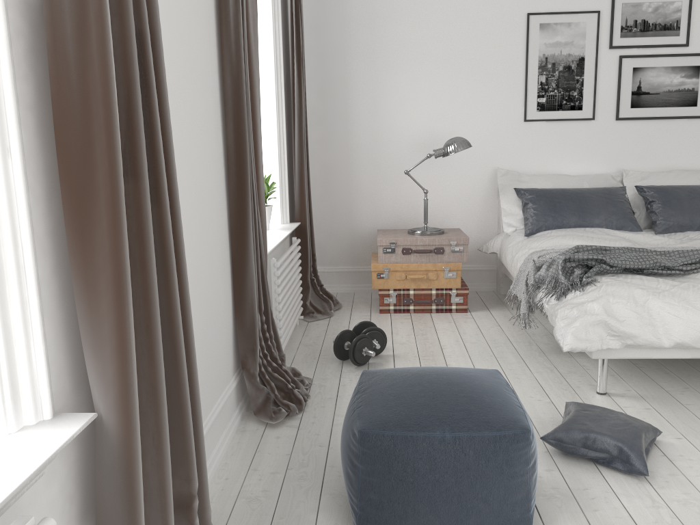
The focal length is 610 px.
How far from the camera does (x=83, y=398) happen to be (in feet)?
4.30

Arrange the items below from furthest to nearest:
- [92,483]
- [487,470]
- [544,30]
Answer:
[544,30], [487,470], [92,483]

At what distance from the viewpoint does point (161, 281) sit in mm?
1364

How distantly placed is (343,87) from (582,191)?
1.99 m

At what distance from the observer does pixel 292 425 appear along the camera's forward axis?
264 centimetres

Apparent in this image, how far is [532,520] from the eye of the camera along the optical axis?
5.92 feet

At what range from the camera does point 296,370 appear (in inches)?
121

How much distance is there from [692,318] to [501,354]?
107 centimetres

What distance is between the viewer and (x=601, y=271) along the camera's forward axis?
10.1ft

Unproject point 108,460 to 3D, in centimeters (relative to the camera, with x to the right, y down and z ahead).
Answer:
(-48, 39, 120)

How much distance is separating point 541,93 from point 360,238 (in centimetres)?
183

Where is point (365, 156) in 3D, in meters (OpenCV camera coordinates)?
(0.12, -0.85, 4.90)

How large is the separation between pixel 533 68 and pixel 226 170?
10.2ft

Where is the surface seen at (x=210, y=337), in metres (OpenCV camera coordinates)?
(-0.53, 0.28, 2.29)

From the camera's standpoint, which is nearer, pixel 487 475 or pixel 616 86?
pixel 487 475

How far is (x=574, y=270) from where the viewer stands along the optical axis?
3.07 meters

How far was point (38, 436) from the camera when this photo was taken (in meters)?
1.09

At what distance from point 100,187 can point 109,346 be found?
301 mm

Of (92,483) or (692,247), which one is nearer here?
(92,483)

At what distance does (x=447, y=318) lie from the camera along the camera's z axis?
13.9 feet

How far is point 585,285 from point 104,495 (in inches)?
95.9

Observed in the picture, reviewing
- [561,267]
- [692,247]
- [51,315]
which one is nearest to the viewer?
[51,315]

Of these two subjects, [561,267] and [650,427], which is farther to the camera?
[561,267]
